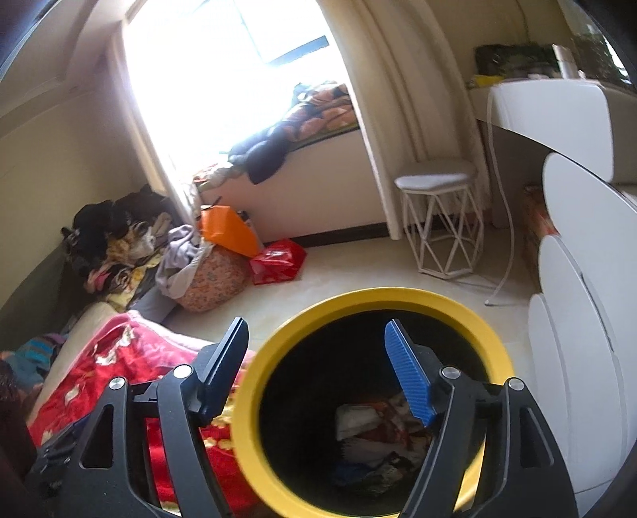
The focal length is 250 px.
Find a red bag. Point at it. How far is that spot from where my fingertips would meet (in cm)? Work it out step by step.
Where the fingertips would meet: at (319, 329), depth ≈ 12.9 cm
Red bag: at (279, 261), depth ≈ 145.9 cm
Ahead = object depth - fingertip depth = 145.9 - 12.9 = 133.0 cm
Right of the fingertips ≈ -22.5 cm
Down from the fingertips ≈ -3.8 cm
Distance = √(ahead² + right² + down²) = √(133.0² + (-22.5)² + (-3.8)²) = 134.9 cm
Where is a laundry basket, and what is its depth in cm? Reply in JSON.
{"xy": [326, 358], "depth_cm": 29.9}
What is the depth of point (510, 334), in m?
0.599
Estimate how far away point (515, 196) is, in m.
0.876
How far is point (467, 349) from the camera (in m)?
0.209
